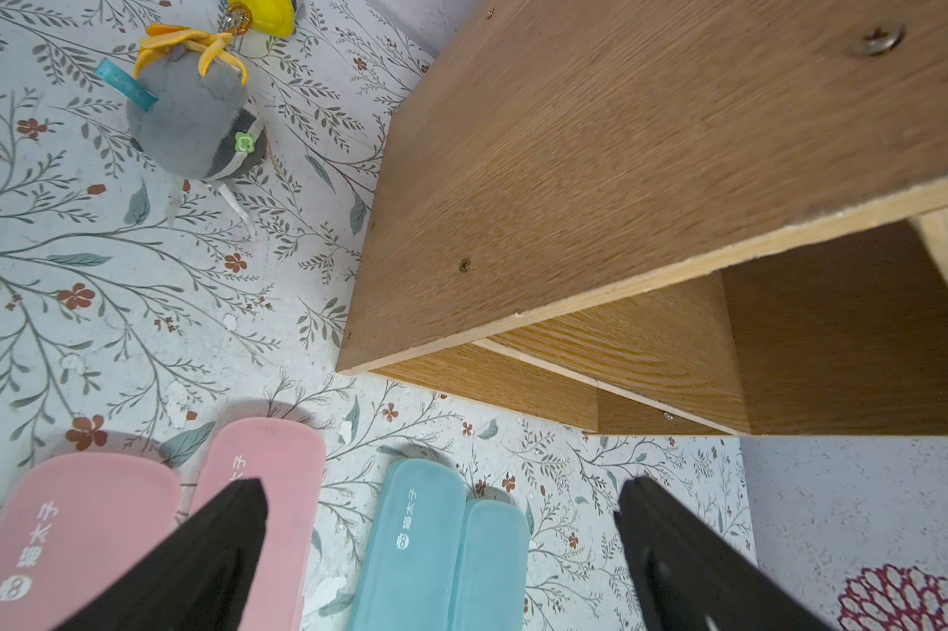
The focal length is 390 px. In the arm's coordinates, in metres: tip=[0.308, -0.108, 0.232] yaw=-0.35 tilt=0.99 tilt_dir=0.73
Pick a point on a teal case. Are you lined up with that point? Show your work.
Teal case: at (489, 590)
Spot straight below the gripper: (266, 460)
Gap right in the image ≈ 0.193 m
Gap up in the image ≈ -0.103 m
Image right, in the arm's axes = (cos(yaw), sin(yaw)) = (cos(-0.35), sin(-0.35)) = (0.939, -0.343)
Image up, in the arm's axes = (-sin(yaw), cos(yaw)) = (0.343, 0.939)
Move = gap right × image right + gap up × image up = 0.193 × (0.939, -0.343) + (-0.103) × (0.343, 0.939) = (0.146, -0.163) m
Target = tip + move = (0.308, -0.108) + (0.146, -0.163) = (0.454, -0.271) m
Length of the move = √(0.146² + (-0.163)²) = 0.219 m
Lined up (within 0.02 m)? 0.219 ≥ 0.02, so no
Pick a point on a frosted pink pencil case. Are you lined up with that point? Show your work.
Frosted pink pencil case: at (270, 449)
Spot straight below the gripper: (266, 460)
Gap right in the image ≈ 0.002 m
Gap up in the image ≈ 0.006 m
Image right, in the arm's axes = (cos(yaw), sin(yaw)) = (cos(-0.35), sin(-0.35)) = (0.939, -0.343)
Image up, in the arm's axes = (-sin(yaw), cos(yaw)) = (0.343, 0.939)
Move = gap right × image right + gap up × image up = 0.002 × (0.939, -0.343) + 0.006 × (0.343, 0.939) = (0.004, 0.005) m
Target = tip + move = (0.308, -0.108) + (0.004, 0.005) = (0.312, -0.103) m
Length of the move = √(0.004² + 0.005²) = 0.006 m
Lined up (within 0.02 m)? 0.006 < 0.02, so yes
